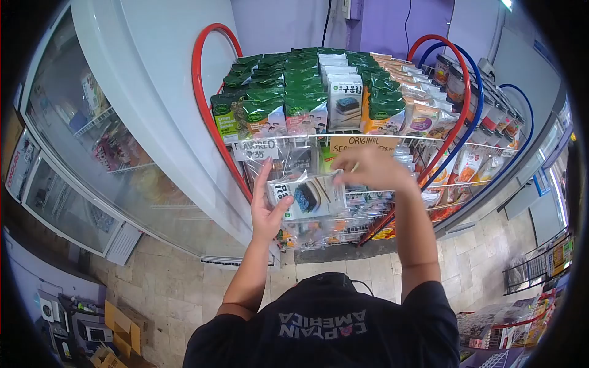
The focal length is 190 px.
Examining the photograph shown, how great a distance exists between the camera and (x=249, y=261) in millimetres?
370

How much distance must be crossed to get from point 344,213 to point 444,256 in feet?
4.649

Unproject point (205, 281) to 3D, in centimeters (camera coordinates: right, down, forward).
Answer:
(-75.2, 80.5, 135.2)

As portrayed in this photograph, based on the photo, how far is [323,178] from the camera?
32.7 cm

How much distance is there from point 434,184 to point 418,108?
0.480m

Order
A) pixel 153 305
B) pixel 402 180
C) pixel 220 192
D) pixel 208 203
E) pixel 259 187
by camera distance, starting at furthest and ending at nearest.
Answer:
pixel 153 305 → pixel 220 192 → pixel 208 203 → pixel 259 187 → pixel 402 180

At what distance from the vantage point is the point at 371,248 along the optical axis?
4.648 feet

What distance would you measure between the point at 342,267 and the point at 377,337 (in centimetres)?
131.7

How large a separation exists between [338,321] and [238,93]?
0.483 m

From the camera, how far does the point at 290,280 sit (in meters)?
1.359

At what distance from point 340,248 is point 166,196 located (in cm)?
131.5

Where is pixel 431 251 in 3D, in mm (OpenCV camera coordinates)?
(277, 128, 286)

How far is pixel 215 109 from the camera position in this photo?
0.379m

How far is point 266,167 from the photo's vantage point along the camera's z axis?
0.343 metres

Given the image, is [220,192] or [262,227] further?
[220,192]

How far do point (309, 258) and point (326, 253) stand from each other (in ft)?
0.482

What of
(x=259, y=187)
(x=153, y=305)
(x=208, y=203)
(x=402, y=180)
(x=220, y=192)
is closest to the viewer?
(x=402, y=180)

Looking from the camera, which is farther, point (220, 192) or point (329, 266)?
point (329, 266)

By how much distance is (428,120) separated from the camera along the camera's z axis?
0.348 m

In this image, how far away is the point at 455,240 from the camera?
1.390 meters

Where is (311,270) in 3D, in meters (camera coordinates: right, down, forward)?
(0.152, 0.665, 1.414)

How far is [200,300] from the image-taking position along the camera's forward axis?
4.130 ft
